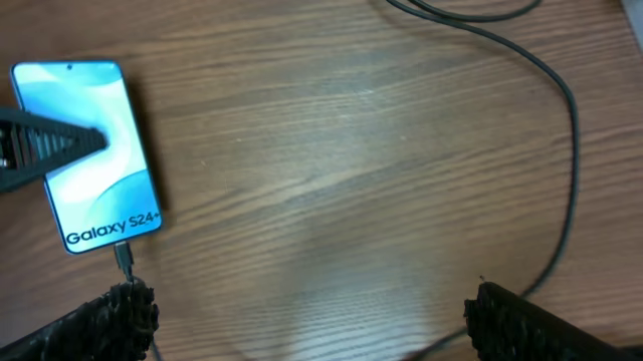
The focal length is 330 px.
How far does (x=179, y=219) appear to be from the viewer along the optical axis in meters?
0.325

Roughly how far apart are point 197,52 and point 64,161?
15.3 centimetres

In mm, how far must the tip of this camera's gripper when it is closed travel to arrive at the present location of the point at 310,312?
243

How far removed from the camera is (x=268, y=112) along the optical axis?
31.8 centimetres

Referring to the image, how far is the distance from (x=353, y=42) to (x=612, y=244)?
0.306 metres

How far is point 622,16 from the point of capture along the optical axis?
296 millimetres

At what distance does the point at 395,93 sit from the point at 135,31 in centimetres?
26.7

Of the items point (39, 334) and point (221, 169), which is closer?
point (39, 334)

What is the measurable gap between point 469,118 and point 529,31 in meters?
0.098

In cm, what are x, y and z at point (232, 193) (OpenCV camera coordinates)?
(-8.5, 1.4, 32.2)

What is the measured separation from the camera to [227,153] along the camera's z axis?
1.054 ft

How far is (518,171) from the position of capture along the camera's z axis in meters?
0.304

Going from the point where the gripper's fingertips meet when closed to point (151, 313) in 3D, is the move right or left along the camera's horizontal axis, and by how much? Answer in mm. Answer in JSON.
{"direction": "left", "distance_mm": 48}

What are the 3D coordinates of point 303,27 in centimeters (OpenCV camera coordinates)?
(-1.4, -14.7, 31.5)

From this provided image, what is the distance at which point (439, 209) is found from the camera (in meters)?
0.309

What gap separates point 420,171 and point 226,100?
20.1cm

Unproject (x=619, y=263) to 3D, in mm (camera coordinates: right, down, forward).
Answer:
(278, 78, 298)

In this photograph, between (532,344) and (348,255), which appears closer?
(532,344)

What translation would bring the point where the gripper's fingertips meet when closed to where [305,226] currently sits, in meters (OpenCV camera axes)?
(-0.012, 0.011, 0.223)

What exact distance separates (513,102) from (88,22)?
427 millimetres

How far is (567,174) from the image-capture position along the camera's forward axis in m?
0.301

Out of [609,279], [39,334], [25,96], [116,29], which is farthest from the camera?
[116,29]

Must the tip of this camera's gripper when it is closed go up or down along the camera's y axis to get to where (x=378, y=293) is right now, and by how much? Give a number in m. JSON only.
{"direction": "down", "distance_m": 0.075}

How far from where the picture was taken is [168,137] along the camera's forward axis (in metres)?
0.325

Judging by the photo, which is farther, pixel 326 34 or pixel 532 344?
pixel 326 34

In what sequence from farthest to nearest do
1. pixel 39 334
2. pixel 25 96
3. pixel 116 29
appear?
pixel 116 29 → pixel 25 96 → pixel 39 334

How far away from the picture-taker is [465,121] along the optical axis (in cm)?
30.7
